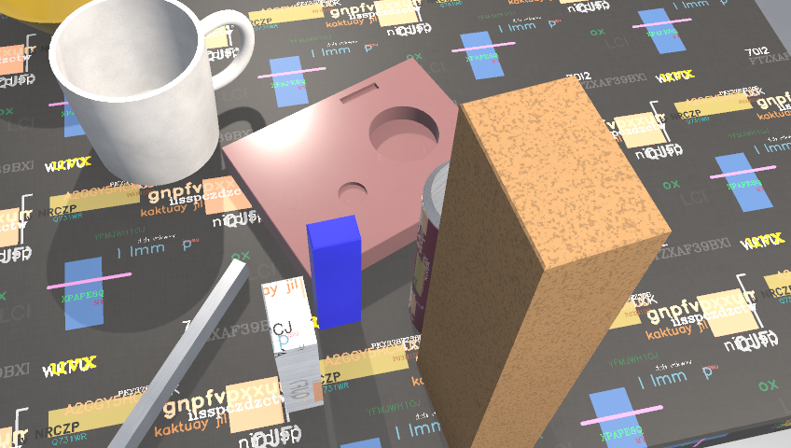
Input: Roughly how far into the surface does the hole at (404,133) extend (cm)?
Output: 1.5
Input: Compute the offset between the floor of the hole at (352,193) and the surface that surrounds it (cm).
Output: 0.3
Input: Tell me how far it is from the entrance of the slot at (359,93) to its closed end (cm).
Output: 0.3
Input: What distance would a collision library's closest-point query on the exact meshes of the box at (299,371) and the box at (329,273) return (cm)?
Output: 1.1
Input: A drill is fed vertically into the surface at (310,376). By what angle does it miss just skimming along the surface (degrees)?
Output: 0
